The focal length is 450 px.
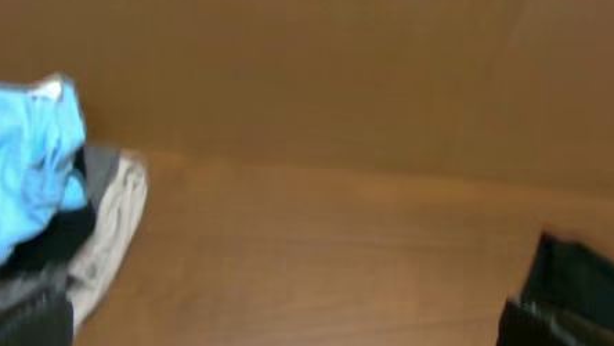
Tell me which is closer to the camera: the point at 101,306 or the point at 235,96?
the point at 101,306

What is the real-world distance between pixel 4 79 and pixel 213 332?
1.474 ft

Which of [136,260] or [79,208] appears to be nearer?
[79,208]

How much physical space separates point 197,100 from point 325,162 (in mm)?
238

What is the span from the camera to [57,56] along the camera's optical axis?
578 mm

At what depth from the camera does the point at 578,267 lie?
670mm

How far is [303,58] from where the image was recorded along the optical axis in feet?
2.025

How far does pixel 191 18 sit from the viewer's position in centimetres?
55.9

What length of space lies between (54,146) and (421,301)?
1.547 ft

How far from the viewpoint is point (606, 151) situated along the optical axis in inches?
31.89

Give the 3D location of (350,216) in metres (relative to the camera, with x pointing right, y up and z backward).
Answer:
(0.065, -0.065, -0.683)

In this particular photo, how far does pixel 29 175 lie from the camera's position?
41.7 centimetres

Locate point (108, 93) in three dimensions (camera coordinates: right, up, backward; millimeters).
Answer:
(-285, 114, -628)

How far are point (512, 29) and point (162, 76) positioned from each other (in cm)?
49.0

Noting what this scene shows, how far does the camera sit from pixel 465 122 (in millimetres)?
729

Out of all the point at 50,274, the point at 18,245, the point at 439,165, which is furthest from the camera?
the point at 439,165

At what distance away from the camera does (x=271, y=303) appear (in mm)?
547

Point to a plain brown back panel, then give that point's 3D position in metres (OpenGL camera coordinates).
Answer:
[368, 28], at (0.082, 0.193, -0.595)
